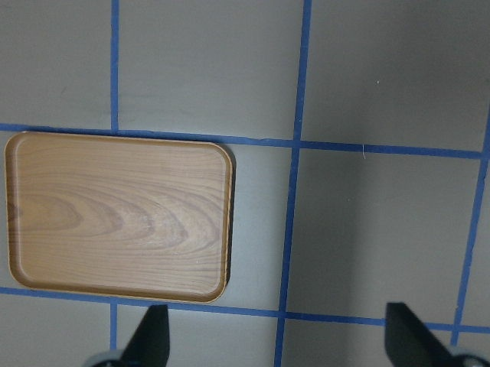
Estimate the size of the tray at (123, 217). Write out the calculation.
Actual span ≈ 31.4 cm
Edges: (7, 210), (229, 224)
Span in pixels = √((229 - 7)² + (224 - 210)²) = 222 px
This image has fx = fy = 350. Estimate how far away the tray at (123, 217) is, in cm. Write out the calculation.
Depth = focal length × actual span / span in pixels = 350 × 31.4 / 222 = 49.5 cm
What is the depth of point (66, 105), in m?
0.475
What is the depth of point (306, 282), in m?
0.494
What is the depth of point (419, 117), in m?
0.454
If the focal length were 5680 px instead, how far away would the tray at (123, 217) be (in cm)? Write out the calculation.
Depth = focal length × actual span / span in pixels = 5680 × 31.4 / 222 = 803.4 cm
